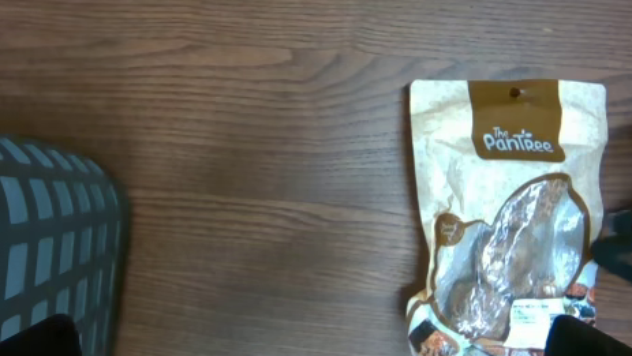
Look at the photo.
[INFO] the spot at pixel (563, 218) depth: 33 cm
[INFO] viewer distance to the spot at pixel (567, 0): 35 cm
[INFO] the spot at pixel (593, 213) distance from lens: 34 cm
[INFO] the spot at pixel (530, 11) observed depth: 35 cm
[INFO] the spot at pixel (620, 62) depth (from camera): 35 cm
